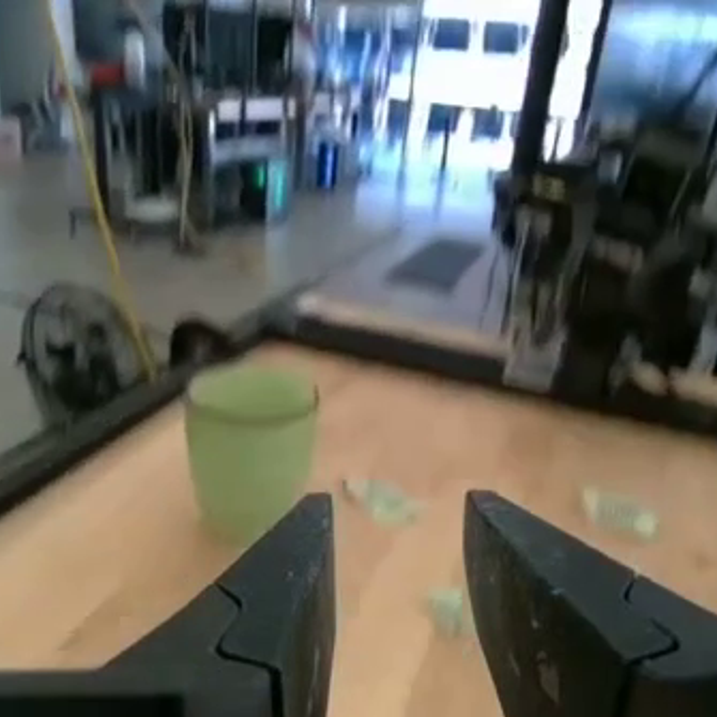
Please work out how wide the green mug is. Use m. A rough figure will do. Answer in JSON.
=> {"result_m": 0.08}
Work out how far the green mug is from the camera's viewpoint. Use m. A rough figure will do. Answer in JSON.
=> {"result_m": 0.44}
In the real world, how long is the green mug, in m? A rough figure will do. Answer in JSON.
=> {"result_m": 0.12}
